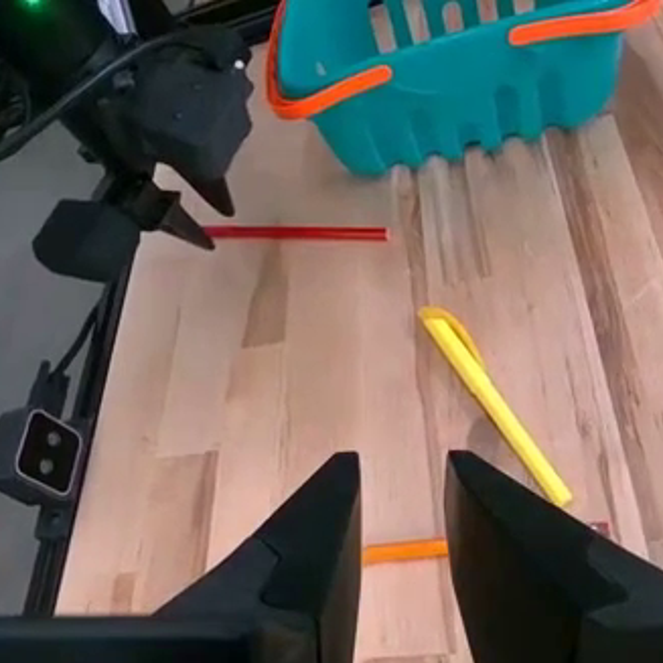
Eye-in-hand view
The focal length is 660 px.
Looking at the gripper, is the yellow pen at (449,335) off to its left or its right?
Right
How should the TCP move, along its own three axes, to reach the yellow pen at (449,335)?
4.6cm right / 5.7cm down / 25.5cm forward
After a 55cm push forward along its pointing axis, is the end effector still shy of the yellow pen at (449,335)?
No
